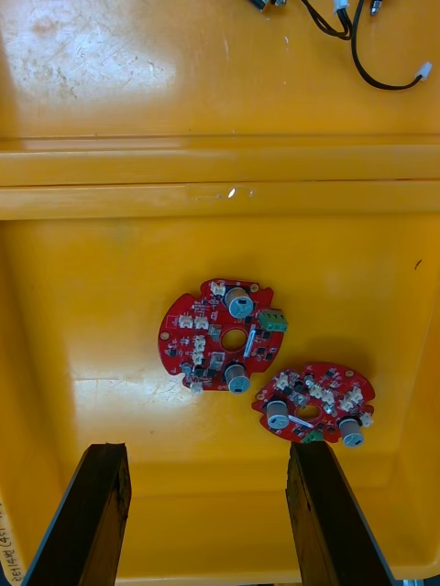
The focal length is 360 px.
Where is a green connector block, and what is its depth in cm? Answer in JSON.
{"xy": [269, 320], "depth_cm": 24.7}
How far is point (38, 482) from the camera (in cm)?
28.7
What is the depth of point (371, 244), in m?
0.244
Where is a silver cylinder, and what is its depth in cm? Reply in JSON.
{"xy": [236, 377], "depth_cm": 25.6}
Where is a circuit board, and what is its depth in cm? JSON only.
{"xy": [192, 336], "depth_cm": 25.1}
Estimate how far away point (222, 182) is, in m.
0.164
